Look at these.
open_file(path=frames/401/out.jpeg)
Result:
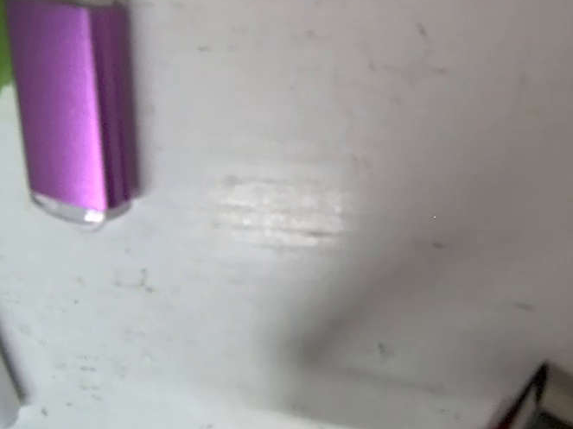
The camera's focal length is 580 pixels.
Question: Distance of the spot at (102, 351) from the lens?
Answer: I'd say 0.126 meters.

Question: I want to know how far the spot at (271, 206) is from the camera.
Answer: 0.095 meters or so.

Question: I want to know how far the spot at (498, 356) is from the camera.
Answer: Its depth is about 0.089 meters.

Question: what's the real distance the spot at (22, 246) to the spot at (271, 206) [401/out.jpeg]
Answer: Estimated: 0.055 meters.

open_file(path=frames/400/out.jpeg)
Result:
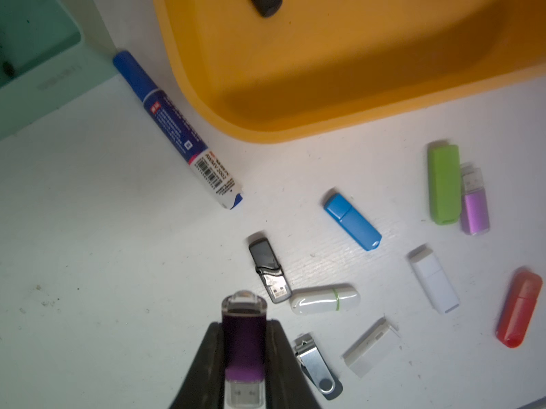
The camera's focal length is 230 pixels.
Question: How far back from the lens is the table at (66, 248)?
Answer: Estimated at 0.178 meters.

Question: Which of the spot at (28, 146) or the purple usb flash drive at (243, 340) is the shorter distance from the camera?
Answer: Looks like the purple usb flash drive at (243, 340).

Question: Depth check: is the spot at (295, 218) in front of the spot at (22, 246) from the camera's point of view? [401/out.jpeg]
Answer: Yes.

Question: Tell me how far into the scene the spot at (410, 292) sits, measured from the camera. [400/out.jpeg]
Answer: It's 0.214 meters away.

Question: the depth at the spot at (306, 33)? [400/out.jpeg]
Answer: I'd say 0.166 meters.

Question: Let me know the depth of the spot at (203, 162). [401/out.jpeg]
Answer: Its depth is about 0.097 meters.

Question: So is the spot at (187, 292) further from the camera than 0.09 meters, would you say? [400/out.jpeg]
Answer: Yes.

